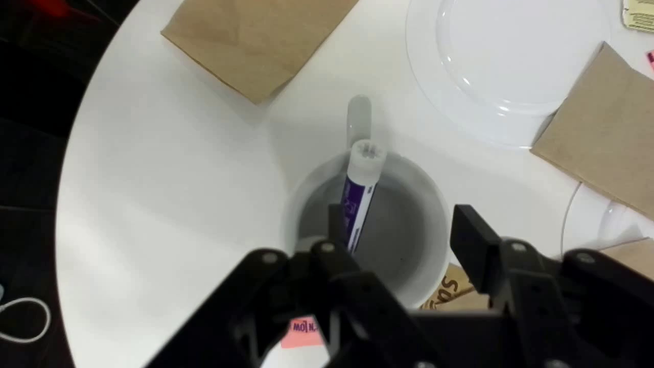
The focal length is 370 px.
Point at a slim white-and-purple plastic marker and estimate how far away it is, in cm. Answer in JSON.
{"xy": [366, 154], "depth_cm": 19.3}
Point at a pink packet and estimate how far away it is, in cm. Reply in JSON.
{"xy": [303, 335], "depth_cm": 27.8}
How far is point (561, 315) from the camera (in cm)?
8.6
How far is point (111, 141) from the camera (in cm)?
29.9
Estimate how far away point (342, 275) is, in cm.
10.1
